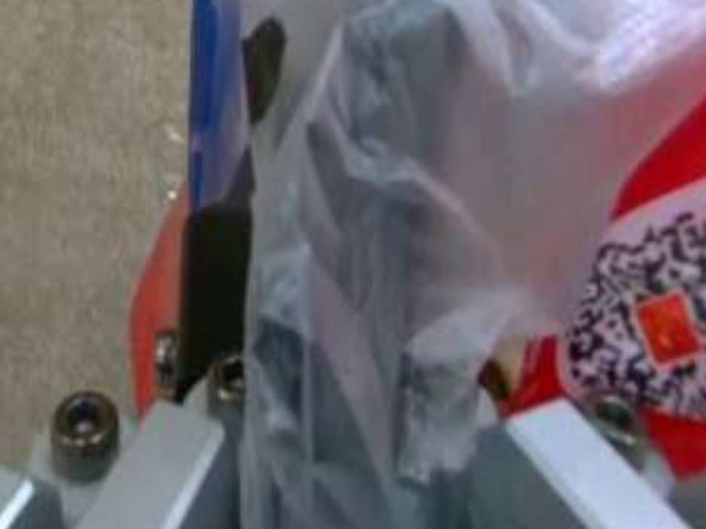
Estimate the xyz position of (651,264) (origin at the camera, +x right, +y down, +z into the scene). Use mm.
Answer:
(40, 0, 114)

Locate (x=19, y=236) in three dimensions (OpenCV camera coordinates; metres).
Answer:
(-0.200, -0.012, 0.441)

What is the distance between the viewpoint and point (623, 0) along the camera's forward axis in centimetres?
9.6

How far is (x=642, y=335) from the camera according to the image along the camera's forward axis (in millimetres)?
117

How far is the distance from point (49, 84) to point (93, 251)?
0.097m

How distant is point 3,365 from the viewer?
0.411 m

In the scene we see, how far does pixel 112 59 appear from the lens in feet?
1.699

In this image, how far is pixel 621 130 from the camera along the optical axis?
99 mm

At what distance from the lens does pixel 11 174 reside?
45.2 centimetres

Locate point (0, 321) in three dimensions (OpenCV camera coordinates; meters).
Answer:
(-0.201, 0.025, 0.419)

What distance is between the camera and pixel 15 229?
1.447 ft

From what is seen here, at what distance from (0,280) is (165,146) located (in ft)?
0.442

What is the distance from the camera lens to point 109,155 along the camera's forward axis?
490mm

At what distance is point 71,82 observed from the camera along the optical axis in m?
0.496
